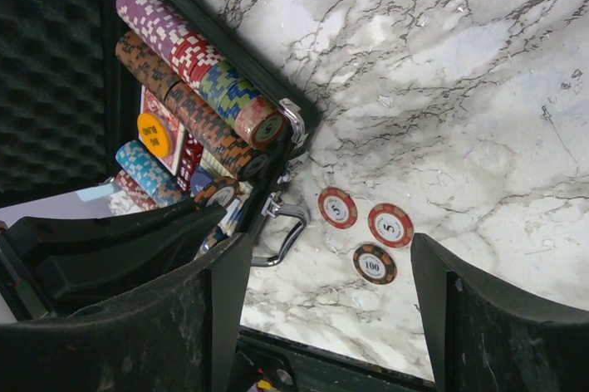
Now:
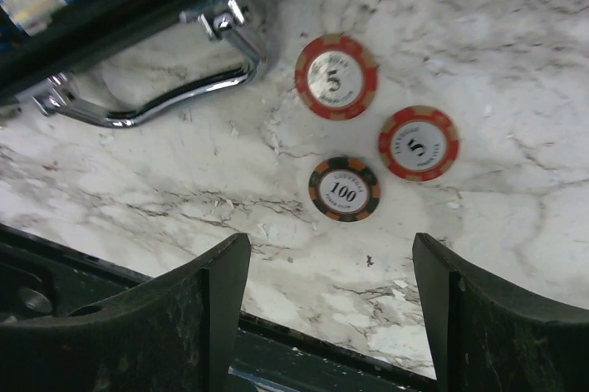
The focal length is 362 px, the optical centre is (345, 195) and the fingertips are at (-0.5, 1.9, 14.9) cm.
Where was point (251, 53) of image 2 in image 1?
[295, 214]
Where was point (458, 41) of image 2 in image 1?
[370, 168]
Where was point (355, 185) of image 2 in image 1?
[374, 260]
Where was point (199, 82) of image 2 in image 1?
[292, 231]
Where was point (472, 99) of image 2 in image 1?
[396, 191]
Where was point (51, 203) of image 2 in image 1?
[272, 313]
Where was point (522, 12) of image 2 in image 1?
[385, 143]
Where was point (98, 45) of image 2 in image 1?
[258, 230]
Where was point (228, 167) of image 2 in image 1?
[323, 269]
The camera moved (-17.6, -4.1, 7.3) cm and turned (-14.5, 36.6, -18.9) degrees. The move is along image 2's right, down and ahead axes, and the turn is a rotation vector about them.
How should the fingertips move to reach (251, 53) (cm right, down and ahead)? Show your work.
Match in image 1: (295, 214)
Lens distortion: small
Without the rotation = (295, 214) rotated by (14.5, -36.6, 18.9) degrees = (1, 33)
Shift in x = 1 − 251 = -250 px
Pixels from centre = 1 − 345 = -344 px
Depth = (focal length × move right − pixels from centre × move ahead) ÷ shift = (362 × (-17.6) − (-344) × 7.3) ÷ (-250) = (-6371.2 − (-2511.2)) ÷ (-250) = -3860 ÷ (-250) = 15.4 cm
Right of the camera = (x − centre x) × depth ÷ focal length = (251 − 345) × 15.4 ÷ 362 = -4.0 cm
Down from the camera = (y − centre y) × depth ÷ focal length = (53 − 195) × 15.4 ÷ 362 = -6.0 cm
From the fingertips = (right, down, depth) − fingertips = (-4.0, -6.0, 15.4) − (-0.5, 1.9, 14.9) = (-3.5, -7.9, 0.5) cm
Between the fingers? no
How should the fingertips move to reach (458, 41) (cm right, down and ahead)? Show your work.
Match in image 1: (370, 168)
Lens distortion: small
Without the rotation = (370, 168) rotated by (14.5, -36.6, 18.9) degrees = (139, 24)
Shift in x = 139 − 458 = -319 px
Pixels from centre = 139 − 345 = -206 px
Depth = (focal length × move right − pixels from centre × move ahead) ÷ shift = (362 × (-17.6) − (-206) × 7.3) ÷ (-319) = (-6371.2 − (-1503.8)) ÷ (-319) = -4867.4 ÷ (-319) = 15.3 cm
Right of the camera = (x − centre x) × depth ÷ focal length = (458 − 345) × 15.3 ÷ 362 = 4.8 cm
Down from the camera = (y − centre y) × depth ÷ focal length = (41 − 195) × 15.3 ÷ 362 = -6.5 cm
From the fingertips = (right, down, depth) − fingertips = (4.8, -6.5, 15.3) − (-0.5, 1.9, 14.9) = (5.3, -8.4, 0.4) cm
Between the fingers? no
